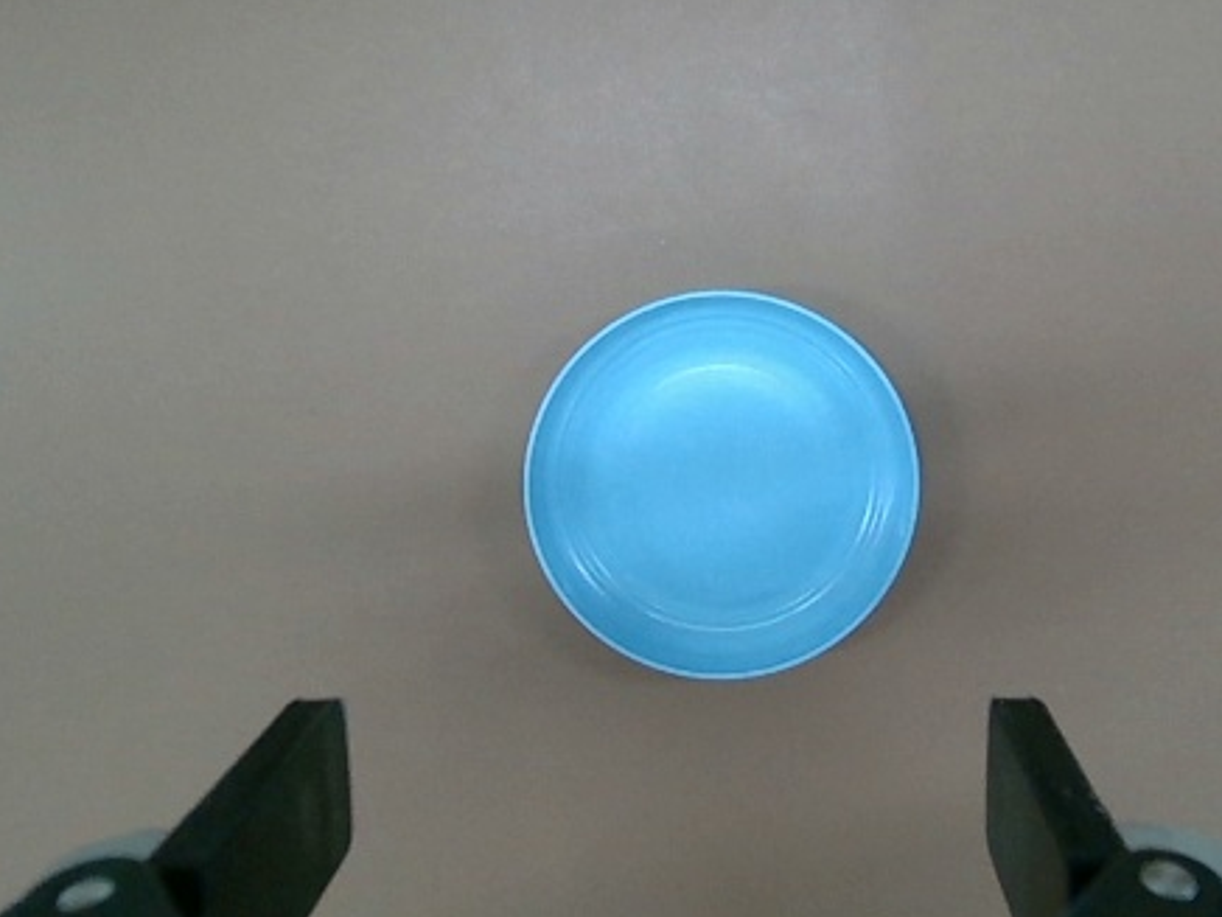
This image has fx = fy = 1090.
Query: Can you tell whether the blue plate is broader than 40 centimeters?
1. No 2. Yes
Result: 1
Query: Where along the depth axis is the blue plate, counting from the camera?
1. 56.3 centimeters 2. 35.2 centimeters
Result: 1
